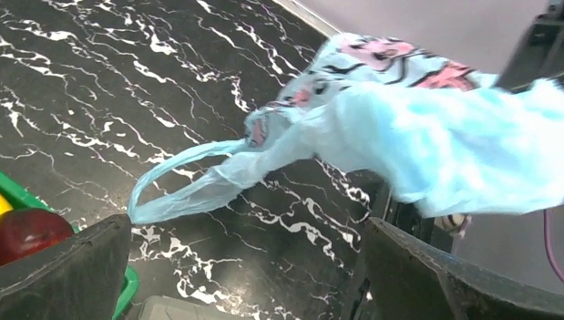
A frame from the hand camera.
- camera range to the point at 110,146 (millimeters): 494
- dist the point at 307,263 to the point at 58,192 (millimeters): 333
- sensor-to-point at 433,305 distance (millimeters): 95
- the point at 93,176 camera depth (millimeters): 469
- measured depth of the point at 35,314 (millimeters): 79
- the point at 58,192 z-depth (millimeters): 443
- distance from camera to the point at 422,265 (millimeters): 101
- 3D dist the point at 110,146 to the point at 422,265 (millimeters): 472
